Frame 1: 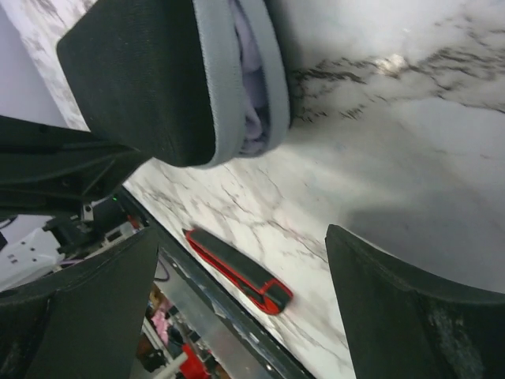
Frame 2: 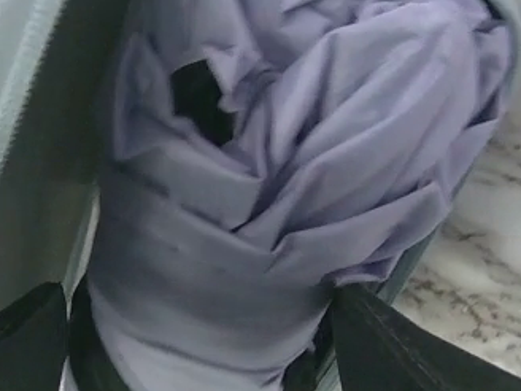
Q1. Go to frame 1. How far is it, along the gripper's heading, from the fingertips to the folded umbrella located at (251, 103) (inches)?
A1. 0.6 in

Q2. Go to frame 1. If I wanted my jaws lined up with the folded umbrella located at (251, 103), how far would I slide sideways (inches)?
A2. right: 0.2 in

